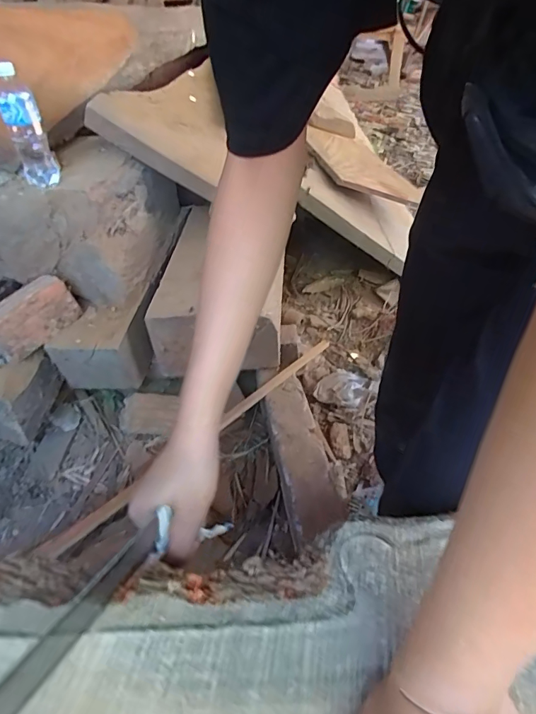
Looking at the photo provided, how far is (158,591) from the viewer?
255mm

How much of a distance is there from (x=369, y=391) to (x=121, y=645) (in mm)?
998

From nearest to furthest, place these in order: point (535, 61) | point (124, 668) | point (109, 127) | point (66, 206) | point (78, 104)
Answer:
1. point (124, 668)
2. point (535, 61)
3. point (66, 206)
4. point (109, 127)
5. point (78, 104)

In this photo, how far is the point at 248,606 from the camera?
0.249 meters

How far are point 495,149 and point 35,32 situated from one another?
1.227 meters

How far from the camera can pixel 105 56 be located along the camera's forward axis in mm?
1210

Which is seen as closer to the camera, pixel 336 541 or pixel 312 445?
pixel 336 541

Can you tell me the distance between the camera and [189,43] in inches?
65.52

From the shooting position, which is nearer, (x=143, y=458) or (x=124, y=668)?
(x=124, y=668)

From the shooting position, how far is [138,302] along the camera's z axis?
100.7 centimetres

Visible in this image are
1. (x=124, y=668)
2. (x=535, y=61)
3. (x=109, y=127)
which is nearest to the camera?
(x=124, y=668)

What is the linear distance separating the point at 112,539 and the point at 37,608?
0.716 m

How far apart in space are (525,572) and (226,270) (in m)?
0.268

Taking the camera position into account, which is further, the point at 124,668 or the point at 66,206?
the point at 66,206

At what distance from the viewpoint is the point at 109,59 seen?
4.001ft

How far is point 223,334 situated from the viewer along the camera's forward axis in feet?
1.122

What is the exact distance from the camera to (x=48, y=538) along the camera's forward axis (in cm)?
92.3

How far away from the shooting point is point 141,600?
25.3cm

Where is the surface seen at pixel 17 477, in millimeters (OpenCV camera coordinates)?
(-583, 275, 1060)

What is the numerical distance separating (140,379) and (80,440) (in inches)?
9.17

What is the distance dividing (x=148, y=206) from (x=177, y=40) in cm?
102.0

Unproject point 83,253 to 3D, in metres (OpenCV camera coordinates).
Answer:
(-0.397, -0.228, 0.916)

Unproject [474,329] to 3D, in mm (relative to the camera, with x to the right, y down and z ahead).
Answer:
(195, -27, 386)
